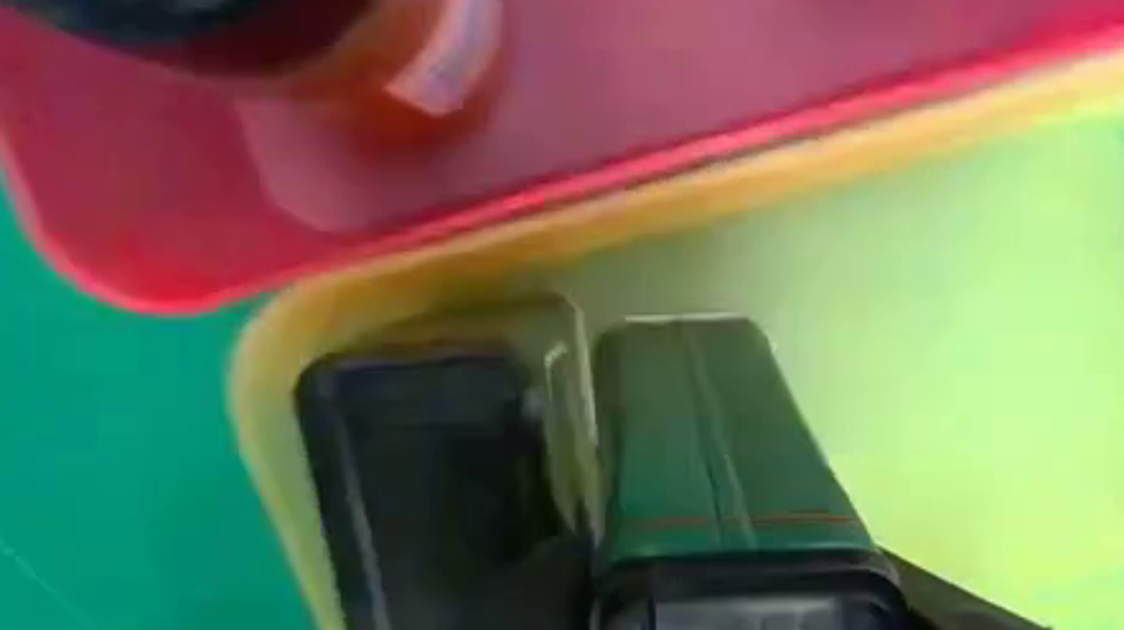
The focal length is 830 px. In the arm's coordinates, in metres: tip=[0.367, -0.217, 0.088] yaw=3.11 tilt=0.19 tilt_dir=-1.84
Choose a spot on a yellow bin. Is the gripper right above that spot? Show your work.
Yellow bin: at (1079, 273)
Where the gripper would land: (717, 570)
Error right in the image: about 0.092 m
Error up in the image: about 0.040 m
Image right, in the arm's axes = (cos(yaw), sin(yaw)) = (cos(3.11), sin(3.11)) = (-1.000, 0.032)
Image up, in the arm's axes = (-sin(yaw), cos(yaw)) = (-0.032, -1.000)
Move = error right * image right + error up * image up = 0.092 * (-1.000, 0.032) + 0.040 * (-0.032, -1.000) = (-0.093, -0.037) m
New position = tip + move = (0.367, -0.217) + (-0.093, -0.037) = (0.274, -0.254) m
Distance to move = sqrt((-0.093)^2 + (-0.037)^2) = 0.100 m
Lined up (within 0.02 m)? 0.100 >= 0.02, so no
